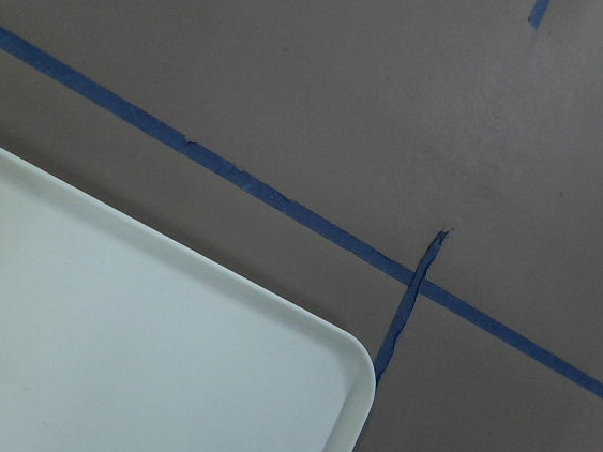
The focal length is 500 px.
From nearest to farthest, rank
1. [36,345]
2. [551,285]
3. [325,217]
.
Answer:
[36,345]
[325,217]
[551,285]

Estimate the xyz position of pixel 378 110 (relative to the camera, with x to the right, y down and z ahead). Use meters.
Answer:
(0.048, -0.072, 0.315)

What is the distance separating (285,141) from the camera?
293 millimetres

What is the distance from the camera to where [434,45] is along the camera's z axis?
1.087ft

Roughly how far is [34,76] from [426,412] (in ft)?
0.98

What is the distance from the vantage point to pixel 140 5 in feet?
0.88

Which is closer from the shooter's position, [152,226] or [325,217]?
[152,226]

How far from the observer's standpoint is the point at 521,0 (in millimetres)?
358

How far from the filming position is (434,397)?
32.0 cm

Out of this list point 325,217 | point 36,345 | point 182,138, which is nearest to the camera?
point 36,345

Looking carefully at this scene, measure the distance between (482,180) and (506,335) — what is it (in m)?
0.11

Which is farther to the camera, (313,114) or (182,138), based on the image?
(313,114)

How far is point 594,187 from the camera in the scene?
374 mm

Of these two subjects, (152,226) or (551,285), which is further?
(551,285)

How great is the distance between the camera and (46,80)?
0.25 metres

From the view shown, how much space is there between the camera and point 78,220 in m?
0.25

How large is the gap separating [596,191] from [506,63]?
118 millimetres

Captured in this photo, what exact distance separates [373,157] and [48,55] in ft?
0.62

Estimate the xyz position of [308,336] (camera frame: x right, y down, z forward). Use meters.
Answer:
(0.004, 0.064, 0.288)

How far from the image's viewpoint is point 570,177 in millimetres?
366

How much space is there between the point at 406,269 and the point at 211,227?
0.414 ft

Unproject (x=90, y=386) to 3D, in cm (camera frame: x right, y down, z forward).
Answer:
(-10.7, 8.1, 24.9)
